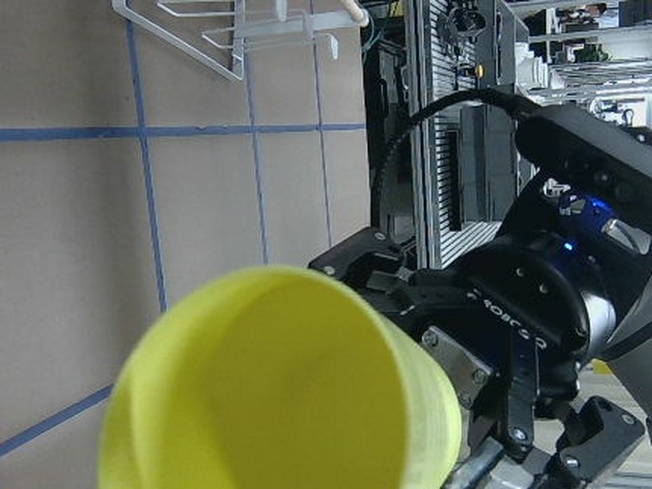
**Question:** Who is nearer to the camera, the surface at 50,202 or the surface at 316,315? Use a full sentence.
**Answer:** In this photo, of the surface at 50,202 and the surface at 316,315, the one closer to the camera is the surface at 316,315.

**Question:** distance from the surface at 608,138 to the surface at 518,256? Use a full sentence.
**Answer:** The surface at 608,138 and the surface at 518,256 sit about 2.4 inches from each other.

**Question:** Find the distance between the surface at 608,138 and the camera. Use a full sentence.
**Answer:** The range from the camera to the surface at 608,138 is 10.9 inches.

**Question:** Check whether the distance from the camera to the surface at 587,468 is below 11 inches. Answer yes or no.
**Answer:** Yes.

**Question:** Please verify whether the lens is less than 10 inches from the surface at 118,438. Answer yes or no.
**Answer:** Yes.

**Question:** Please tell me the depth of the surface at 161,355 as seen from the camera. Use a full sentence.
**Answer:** The range from the camera to the surface at 161,355 is 5.7 inches.

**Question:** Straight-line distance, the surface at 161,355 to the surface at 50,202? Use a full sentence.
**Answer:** The 3D distance between the surface at 161,355 and the surface at 50,202 comes to 20.3 inches.

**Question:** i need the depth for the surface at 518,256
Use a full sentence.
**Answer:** The surface at 518,256 lies at roughly 10.9 inches from the camera.

